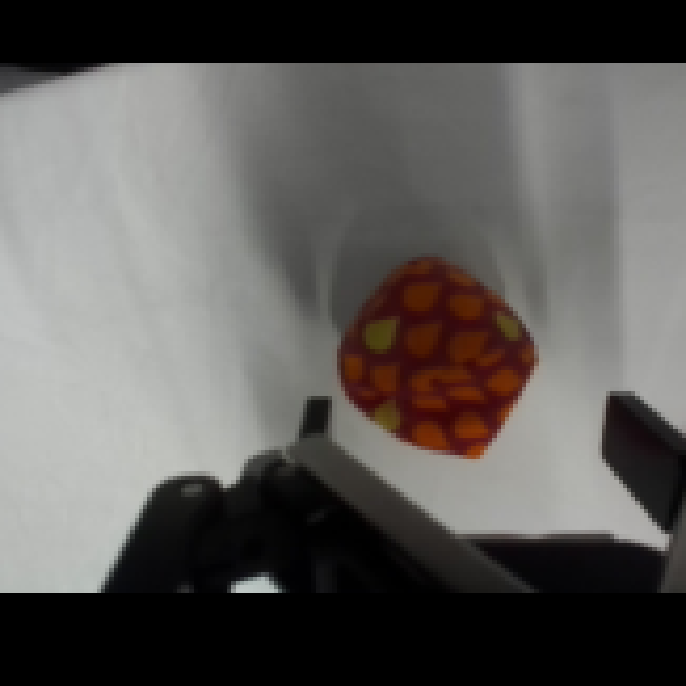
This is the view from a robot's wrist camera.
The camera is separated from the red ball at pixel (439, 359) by sixteen centimetres.
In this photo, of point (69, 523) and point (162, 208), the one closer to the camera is point (162, 208).
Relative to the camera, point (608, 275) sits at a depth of twenty centimetres.
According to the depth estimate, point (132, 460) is twenty-three centimetres from the camera.
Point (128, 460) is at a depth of twenty-three centimetres.
